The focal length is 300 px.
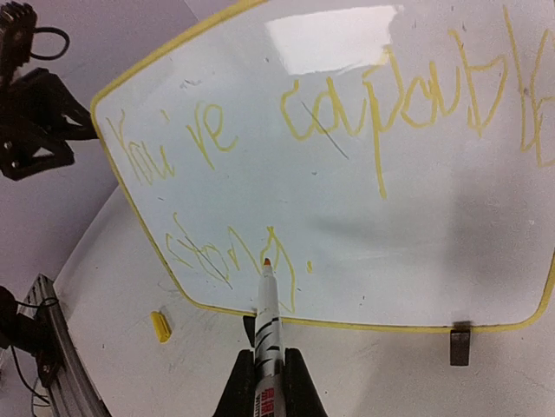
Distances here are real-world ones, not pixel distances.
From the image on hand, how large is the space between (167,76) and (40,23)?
601mm

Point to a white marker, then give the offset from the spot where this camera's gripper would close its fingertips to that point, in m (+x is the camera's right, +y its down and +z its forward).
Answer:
[266,322], offset (-0.004, -0.010, 0.010)

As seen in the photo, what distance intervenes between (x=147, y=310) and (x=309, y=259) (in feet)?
0.85

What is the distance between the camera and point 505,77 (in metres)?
0.08

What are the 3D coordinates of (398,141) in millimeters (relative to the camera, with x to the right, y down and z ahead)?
(55, -30, 119)

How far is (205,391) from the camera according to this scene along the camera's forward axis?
23.9 cm

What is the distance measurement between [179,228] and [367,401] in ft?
0.63

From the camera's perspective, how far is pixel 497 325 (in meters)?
0.14

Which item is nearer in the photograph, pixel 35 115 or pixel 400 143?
pixel 400 143

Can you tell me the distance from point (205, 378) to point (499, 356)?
0.815ft

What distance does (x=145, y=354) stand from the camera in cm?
29.9

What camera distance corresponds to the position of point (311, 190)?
0.15 metres

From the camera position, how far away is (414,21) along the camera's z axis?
3.54 inches

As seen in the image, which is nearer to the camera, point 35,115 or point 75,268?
point 35,115

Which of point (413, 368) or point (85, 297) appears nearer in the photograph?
point (413, 368)

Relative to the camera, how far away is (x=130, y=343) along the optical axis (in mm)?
321

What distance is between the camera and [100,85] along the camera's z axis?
56.8 cm

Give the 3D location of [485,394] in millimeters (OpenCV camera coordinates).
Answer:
(143, 123, 136)
